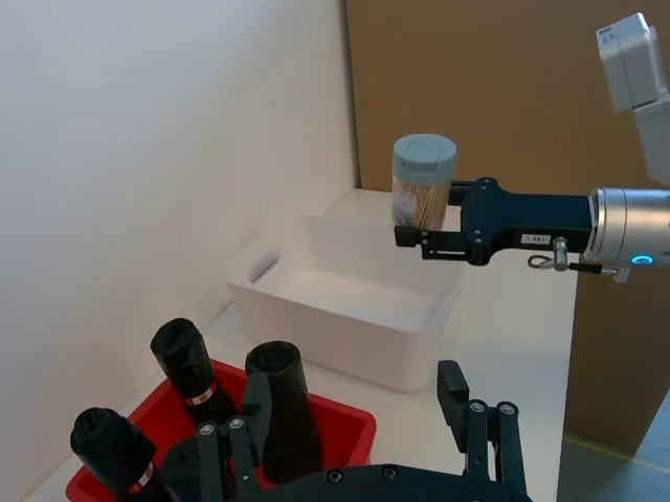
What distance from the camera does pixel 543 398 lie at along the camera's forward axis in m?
0.47

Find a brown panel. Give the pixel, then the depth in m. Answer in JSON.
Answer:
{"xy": [504, 94], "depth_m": 0.765}

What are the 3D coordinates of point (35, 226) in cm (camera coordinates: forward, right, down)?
(40.3, -29.8, -1.9)

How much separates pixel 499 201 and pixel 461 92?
1.769 feet

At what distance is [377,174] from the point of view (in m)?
0.97

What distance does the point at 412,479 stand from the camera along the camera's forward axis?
12.5 centimetres

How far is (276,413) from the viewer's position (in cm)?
35.9

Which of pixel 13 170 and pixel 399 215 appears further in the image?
pixel 13 170

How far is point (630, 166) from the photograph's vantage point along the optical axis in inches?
28.39

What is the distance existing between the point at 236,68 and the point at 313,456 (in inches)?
20.96

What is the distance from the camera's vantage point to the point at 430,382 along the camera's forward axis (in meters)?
0.51

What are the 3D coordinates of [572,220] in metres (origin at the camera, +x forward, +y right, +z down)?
(0.313, 0.179, -0.019)

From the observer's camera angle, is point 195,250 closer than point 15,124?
No

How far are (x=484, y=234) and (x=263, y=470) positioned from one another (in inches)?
12.59

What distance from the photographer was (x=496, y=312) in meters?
0.60

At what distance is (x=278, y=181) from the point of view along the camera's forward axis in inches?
29.57

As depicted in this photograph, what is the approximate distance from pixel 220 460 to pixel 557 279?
0.63 m

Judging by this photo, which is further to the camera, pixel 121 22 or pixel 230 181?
pixel 230 181
